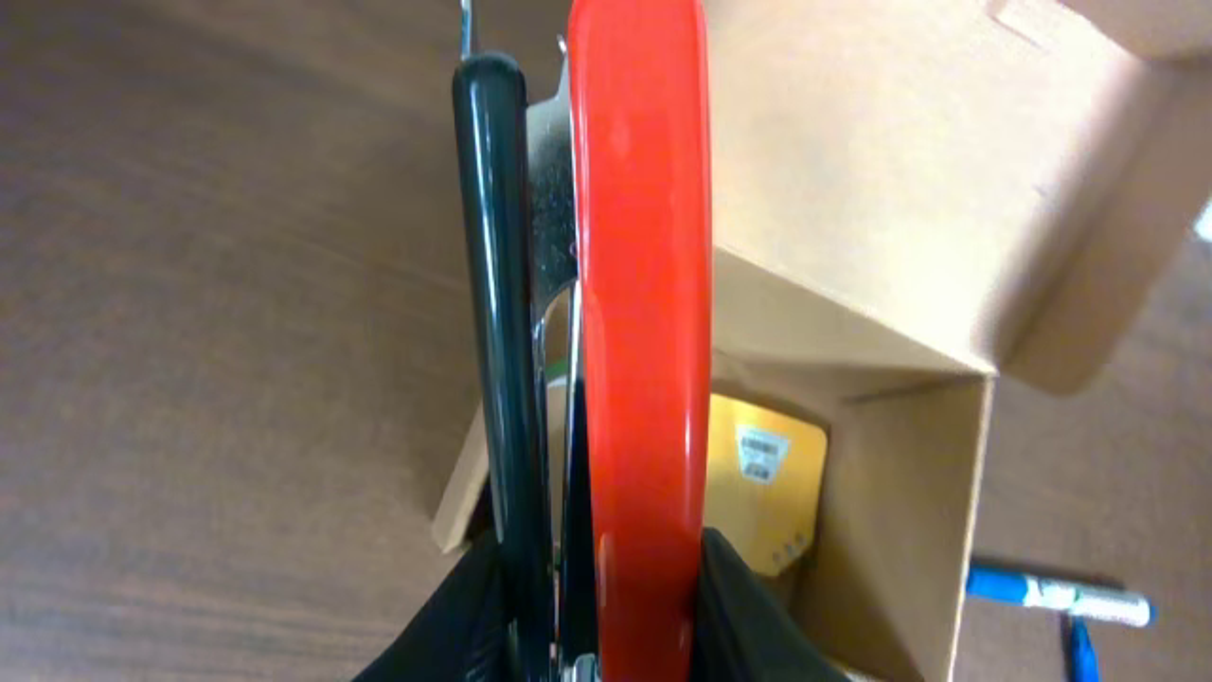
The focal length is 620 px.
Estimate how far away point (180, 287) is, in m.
0.27
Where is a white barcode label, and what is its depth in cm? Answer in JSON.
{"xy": [764, 446], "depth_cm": 31.5}
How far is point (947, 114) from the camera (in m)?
0.22
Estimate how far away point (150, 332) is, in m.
0.26
